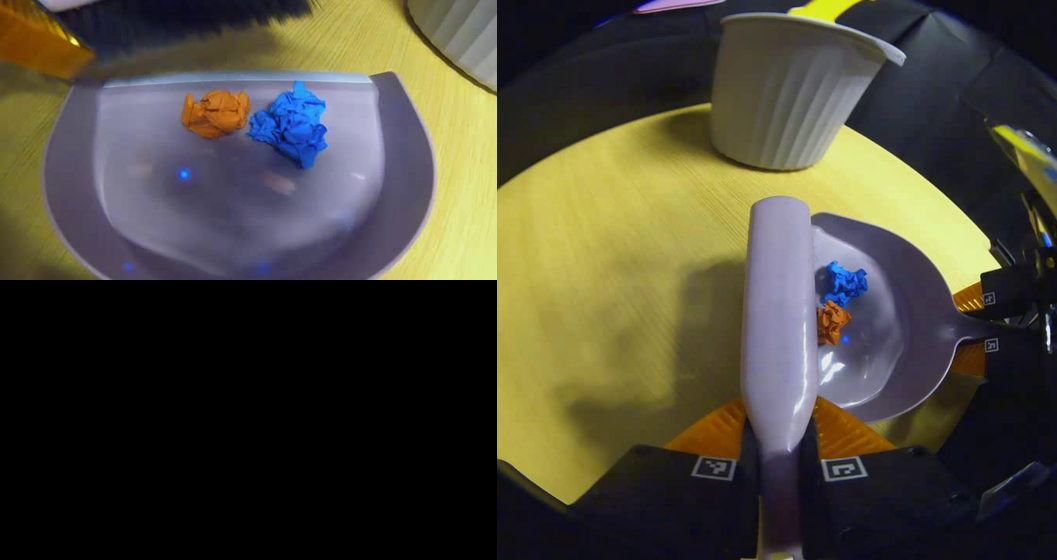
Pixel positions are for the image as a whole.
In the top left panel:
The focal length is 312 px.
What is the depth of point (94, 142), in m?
0.17
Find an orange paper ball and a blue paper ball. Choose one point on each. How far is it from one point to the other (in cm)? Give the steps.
Orange paper ball: pixel (215, 113), depth ≈ 16.4 cm
Blue paper ball: pixel (292, 124), depth ≈ 16.5 cm
Difference across the image ≈ 4.2 cm
Depth difference = 16.5 - 16.4 = 0.1 cm
Total distance = sqrt(difference across the image^2 + depth difference^2) = sqrt(4.2^2 + 0.1^2) = 4.2 cm
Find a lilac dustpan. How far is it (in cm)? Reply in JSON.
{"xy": [243, 195], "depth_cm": 16.5}
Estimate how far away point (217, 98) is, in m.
0.16
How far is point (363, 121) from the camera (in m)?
0.17
